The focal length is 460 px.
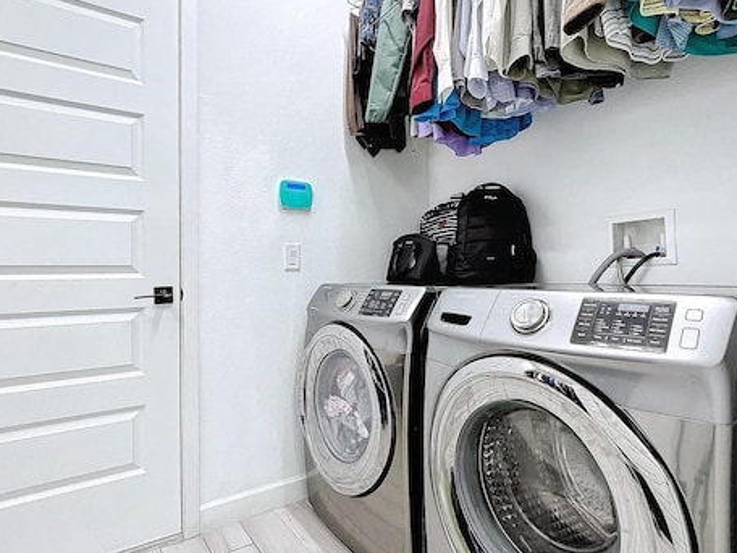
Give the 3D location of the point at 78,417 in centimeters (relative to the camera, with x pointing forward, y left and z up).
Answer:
(146, 92, -45)

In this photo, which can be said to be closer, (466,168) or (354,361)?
(354,361)

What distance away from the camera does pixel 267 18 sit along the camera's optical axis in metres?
1.87

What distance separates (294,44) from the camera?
6.38ft

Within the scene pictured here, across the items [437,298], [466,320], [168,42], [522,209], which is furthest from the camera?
[522,209]

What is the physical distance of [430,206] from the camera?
2392 mm

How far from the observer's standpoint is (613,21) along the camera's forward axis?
43.9 inches

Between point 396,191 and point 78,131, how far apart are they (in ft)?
4.38

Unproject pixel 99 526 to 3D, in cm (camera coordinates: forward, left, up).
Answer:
(149, 87, -80)

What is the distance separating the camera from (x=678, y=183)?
1514 millimetres

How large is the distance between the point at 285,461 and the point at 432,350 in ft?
3.44

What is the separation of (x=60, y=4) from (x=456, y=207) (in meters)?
1.57

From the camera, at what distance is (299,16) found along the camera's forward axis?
6.42ft

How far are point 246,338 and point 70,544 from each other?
0.83m

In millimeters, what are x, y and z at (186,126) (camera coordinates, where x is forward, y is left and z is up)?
(1650, 658, 541)

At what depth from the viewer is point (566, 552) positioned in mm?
1065

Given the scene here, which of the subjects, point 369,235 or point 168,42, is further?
point 369,235

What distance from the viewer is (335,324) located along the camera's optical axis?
1579mm

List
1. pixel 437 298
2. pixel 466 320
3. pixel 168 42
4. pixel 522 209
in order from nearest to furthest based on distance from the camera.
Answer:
1. pixel 466 320
2. pixel 437 298
3. pixel 168 42
4. pixel 522 209

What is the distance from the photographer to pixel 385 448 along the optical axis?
1.37 meters

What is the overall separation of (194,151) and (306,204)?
477mm

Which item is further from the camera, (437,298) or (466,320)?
(437,298)

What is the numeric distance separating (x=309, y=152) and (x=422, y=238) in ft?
1.98
